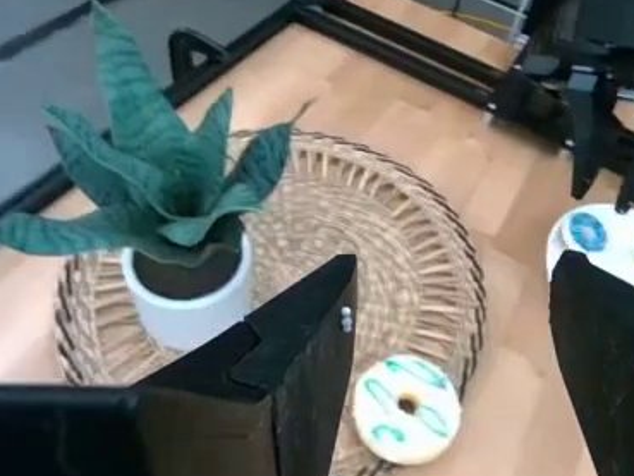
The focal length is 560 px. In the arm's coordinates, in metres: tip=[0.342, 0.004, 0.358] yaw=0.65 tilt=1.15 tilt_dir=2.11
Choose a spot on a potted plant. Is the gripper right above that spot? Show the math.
Potted plant: at (169, 213)
Where the gripper would land: below the image
Gap right in the image ~ -0.107 m
Gap up in the image ~ 0.175 m
Image right, in the arm's axes = (cos(yaw), sin(yaw)) = (cos(0.65), sin(0.65)) = (0.796, 0.605)
Image up, in the arm's axes = (-sin(yaw), cos(yaw)) = (-0.605, 0.796)
Move = gap right * image right + gap up * image up = -0.107 * (0.796, 0.605) + 0.175 * (-0.605, 0.796) = (-0.191, 0.075) m
Target = tip + move = (0.342, 0.004) + (-0.191, 0.075) = (0.151, 0.079) m
Length of the move = sqrt((-0.191)**2 + 0.075**2) = 0.205 m
Lined up (within 0.02 m)? 0.205 >= 0.02, so no
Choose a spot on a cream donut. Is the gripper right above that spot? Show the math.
Cream donut: at (404, 406)
Where the gripper would land: below the image
Gap right in the image ~ 0.081 m
Gap up in the image ~ 0.119 m
Image right, in the arm's axes = (cos(yaw), sin(yaw)) = (cos(0.65), sin(0.65)) = (0.796, 0.605)
Image up, in the arm's axes = (-sin(yaw), cos(yaw)) = (-0.605, 0.796)
Move = gap right * image right + gap up * image up = 0.081 * (0.796, 0.605) + 0.119 * (-0.605, 0.796) = (-0.008, 0.144) m
Target = tip + move = (0.342, 0.004) + (-0.008, 0.144) = (0.334, 0.148) m
Length of the move = sqrt((-0.008)**2 + 0.144**2) = 0.144 m
Lined up (within 0.02 m)? 0.144 >= 0.02, so no
